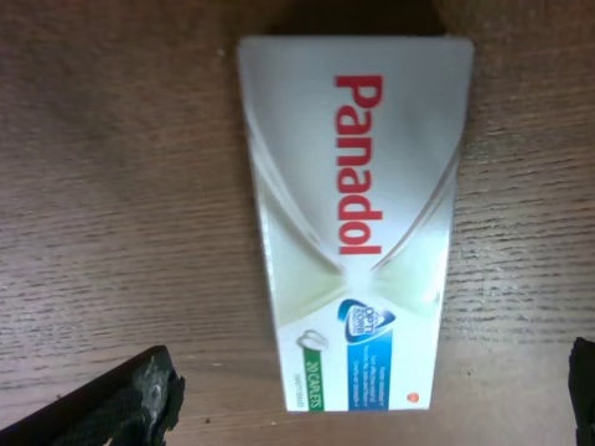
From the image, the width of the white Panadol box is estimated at 5 cm.
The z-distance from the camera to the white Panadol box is 9 cm.
